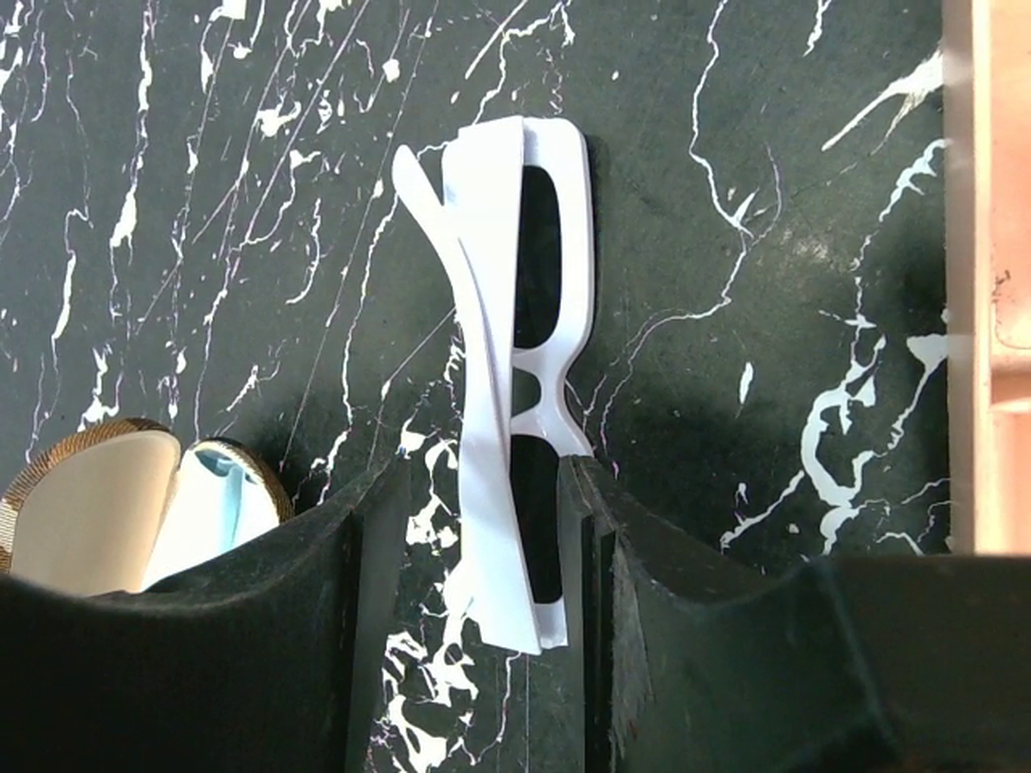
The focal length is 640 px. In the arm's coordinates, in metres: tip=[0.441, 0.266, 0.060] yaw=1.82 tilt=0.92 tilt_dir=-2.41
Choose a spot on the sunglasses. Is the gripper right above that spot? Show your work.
Sunglasses: pixel (487, 371)
Spot straight below the gripper: (518, 452)
Offset right in the picture: about -0.007 m
Offset up in the picture: about 0.020 m
Picture right, in the arm's axes = (cos(yaw), sin(yaw)) = (cos(1.82), sin(1.82)) = (-0.247, 0.969)
Picture up, in the arm's axes = (-sin(yaw), cos(yaw)) = (-0.969, -0.247)
Move = offset right * picture right + offset up * picture up = -0.007 * (-0.247, 0.969) + 0.020 * (-0.969, -0.247) = (-0.018, -0.012) m
Goal = tip + move = (0.441, 0.266) + (-0.018, -0.012) = (0.423, 0.254) m
Distance to move = sqrt((-0.018)^2 + (-0.012)^2) = 0.022 m
Lined up (within 0.02 m)? 0.022 >= 0.02, so no
